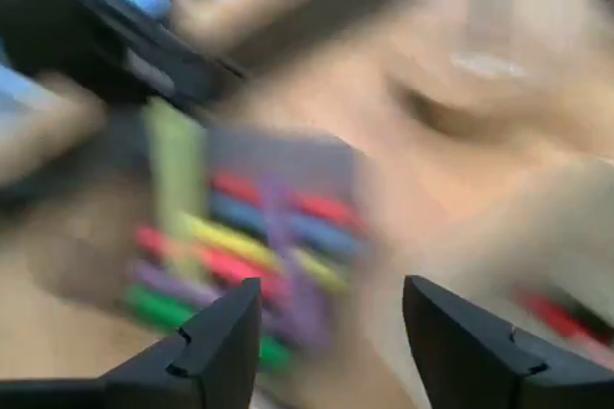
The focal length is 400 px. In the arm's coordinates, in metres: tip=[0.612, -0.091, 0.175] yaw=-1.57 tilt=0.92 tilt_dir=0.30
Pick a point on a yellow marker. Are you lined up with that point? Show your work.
Yellow marker: at (218, 236)
Spot straight below the gripper: (415, 375)
Error right in the picture ≈ -0.116 m
Error up in the picture ≈ 0.093 m
Picture right, in the arm's axes = (cos(yaw), sin(yaw)) = (cos(-1.57), sin(-1.57)) = (0.001, -1.000)
Picture up, in the arm's axes = (-sin(yaw), cos(yaw)) = (1.000, 0.001)
Move = error right · picture right + error up · picture up = -0.116 · (0.001, -1.000) + 0.093 · (1.000, 0.001) = (0.093, 0.116) m
Target = tip + move = (0.612, -0.091) + (0.093, 0.116) = (0.705, 0.025) m
Distance to move = √(0.093² + 0.116²) = 0.149 m
Lined up (within 0.02 m)? 0.149 ≥ 0.02, so no
